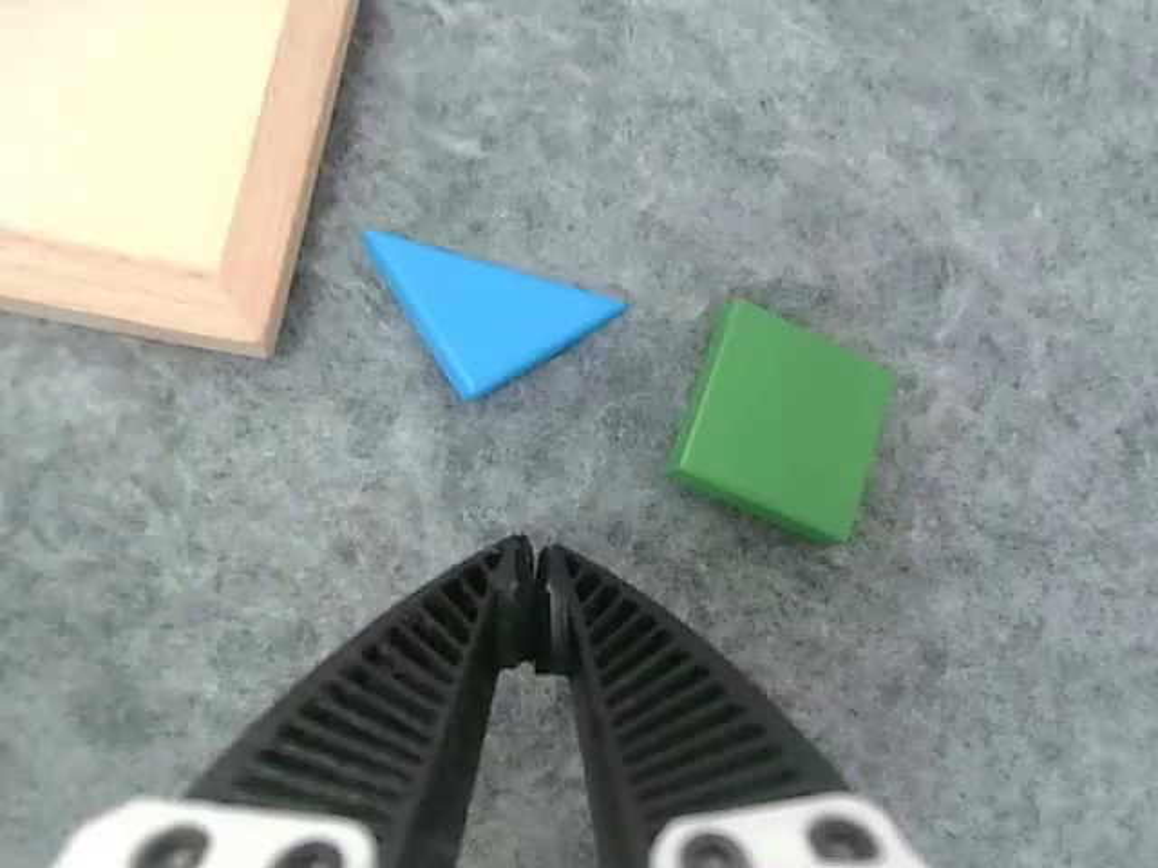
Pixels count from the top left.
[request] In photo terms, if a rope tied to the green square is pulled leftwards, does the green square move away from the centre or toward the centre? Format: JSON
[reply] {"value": "toward the centre"}
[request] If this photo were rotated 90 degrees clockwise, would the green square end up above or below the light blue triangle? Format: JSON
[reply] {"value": "below"}
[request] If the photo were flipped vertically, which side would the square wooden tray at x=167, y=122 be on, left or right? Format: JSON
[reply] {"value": "left"}
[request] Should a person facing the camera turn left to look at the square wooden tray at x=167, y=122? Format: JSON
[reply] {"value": "no"}
